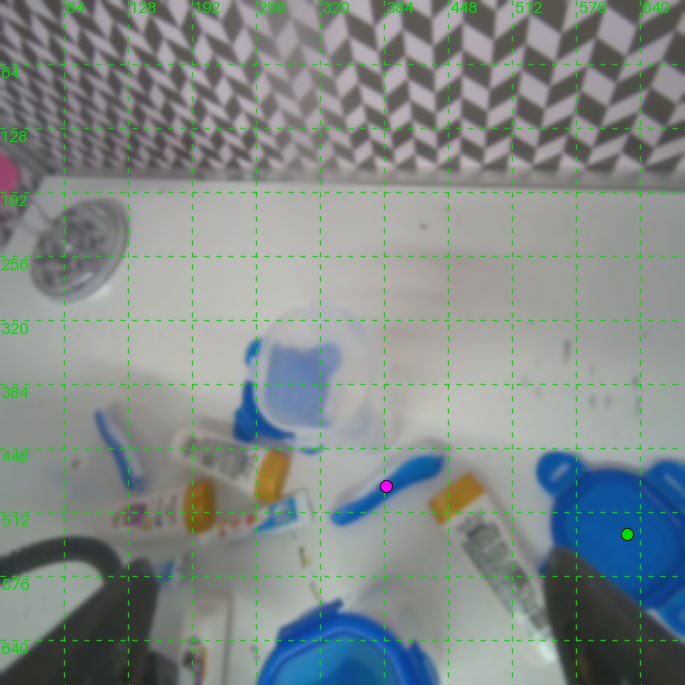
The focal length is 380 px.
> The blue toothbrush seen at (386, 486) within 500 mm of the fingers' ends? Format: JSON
{"value": true}
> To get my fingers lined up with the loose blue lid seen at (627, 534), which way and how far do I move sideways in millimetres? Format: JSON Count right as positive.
{"right_mm": 209}
